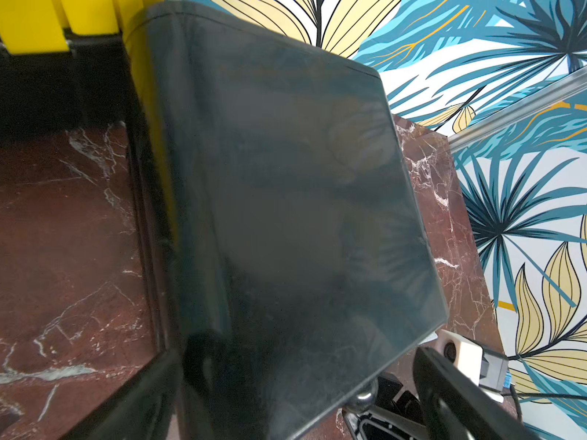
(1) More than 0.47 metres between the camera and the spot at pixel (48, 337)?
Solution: No.
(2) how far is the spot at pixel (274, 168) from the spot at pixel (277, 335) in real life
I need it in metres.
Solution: 0.079 metres.
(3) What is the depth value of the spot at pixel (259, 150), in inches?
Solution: 5.2 inches.
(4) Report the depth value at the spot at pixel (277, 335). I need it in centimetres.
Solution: 11.2 centimetres.
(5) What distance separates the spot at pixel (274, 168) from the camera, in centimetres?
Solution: 13.5 centimetres.
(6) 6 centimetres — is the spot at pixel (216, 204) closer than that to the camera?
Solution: No.
